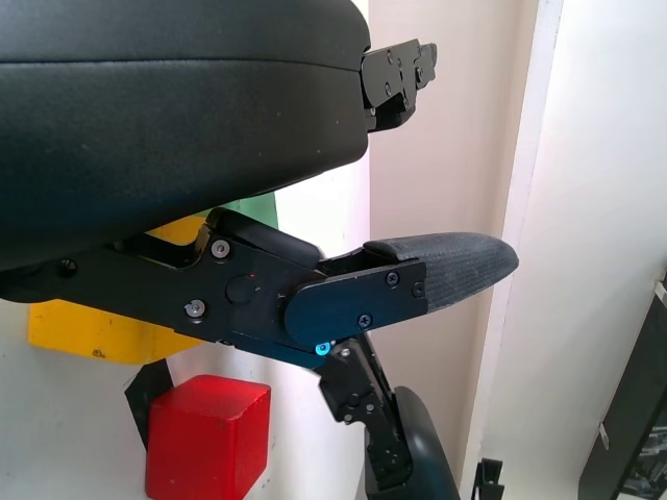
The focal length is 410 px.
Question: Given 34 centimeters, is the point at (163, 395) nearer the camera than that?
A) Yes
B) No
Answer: A)

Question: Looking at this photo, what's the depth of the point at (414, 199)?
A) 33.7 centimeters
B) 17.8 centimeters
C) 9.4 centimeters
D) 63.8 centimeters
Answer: D)

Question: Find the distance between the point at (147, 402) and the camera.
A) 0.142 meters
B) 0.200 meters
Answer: B)

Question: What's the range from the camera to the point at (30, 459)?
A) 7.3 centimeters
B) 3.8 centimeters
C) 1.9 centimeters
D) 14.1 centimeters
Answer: D)

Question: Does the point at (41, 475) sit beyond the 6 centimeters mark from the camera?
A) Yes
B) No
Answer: A)

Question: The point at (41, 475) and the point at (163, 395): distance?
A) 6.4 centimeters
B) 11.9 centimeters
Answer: A)

